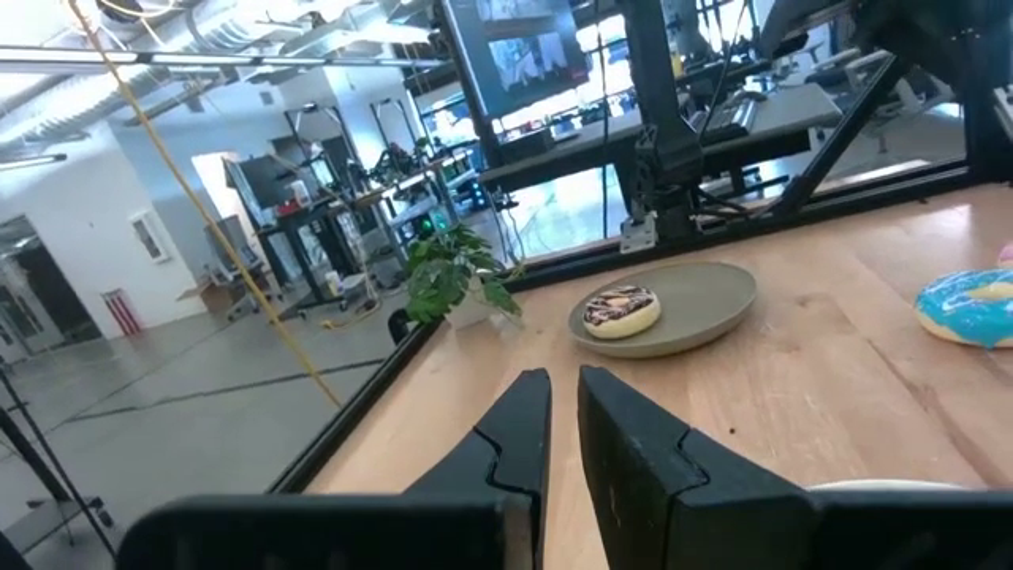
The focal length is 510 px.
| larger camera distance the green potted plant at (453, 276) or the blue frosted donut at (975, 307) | The green potted plant. |
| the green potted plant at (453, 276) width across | 129 millimeters. |
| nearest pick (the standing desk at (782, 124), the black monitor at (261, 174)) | The standing desk. |
